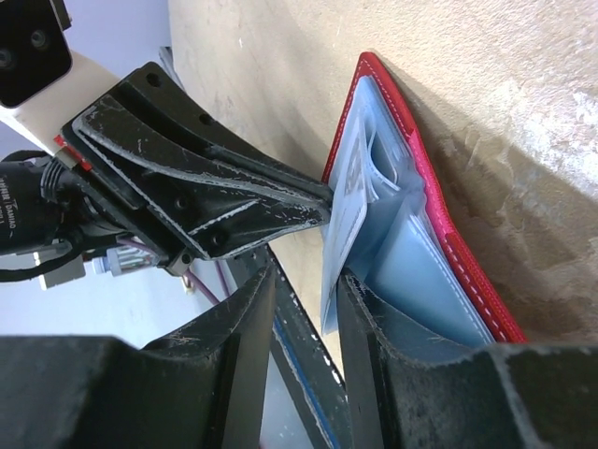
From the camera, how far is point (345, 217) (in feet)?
0.46

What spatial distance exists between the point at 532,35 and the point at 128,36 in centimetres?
61.4

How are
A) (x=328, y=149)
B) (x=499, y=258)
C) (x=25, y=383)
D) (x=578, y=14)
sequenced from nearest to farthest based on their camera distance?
(x=25, y=383) → (x=578, y=14) → (x=499, y=258) → (x=328, y=149)

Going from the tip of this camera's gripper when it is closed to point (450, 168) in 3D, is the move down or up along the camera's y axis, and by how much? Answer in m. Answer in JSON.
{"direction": "up", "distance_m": 0.040}

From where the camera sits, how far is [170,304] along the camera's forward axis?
2706mm

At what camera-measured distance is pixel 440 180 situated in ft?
0.46

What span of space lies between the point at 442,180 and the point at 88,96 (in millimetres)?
175

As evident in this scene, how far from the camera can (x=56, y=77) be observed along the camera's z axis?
0.584ft

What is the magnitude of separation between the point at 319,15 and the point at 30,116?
148 mm

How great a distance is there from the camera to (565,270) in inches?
4.10

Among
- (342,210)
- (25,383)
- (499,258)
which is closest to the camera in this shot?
(25,383)

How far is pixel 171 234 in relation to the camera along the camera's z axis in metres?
0.21

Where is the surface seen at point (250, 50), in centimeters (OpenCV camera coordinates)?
(-4.2, -13.5, 27.3)

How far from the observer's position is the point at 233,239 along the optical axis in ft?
0.69

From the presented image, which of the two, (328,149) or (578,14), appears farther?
(328,149)

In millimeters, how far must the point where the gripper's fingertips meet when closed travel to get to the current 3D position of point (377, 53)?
97

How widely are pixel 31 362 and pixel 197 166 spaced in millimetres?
149

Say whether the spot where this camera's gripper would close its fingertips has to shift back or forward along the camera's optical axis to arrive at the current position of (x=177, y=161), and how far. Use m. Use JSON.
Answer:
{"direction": "forward", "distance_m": 0.022}

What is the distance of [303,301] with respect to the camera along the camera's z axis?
0.29m

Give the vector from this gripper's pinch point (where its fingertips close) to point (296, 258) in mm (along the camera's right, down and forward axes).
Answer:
(-6, 4, 134)

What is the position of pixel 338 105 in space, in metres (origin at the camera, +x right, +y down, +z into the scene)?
(0.016, -0.064, 0.187)

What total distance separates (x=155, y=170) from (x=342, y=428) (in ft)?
0.73

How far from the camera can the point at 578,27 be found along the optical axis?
0.09 m

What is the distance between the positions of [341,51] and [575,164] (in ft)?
0.39

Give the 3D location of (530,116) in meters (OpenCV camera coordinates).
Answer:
(0.064, -0.032, 0.104)

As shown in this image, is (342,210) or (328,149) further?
(328,149)

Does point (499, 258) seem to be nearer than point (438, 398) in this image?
No
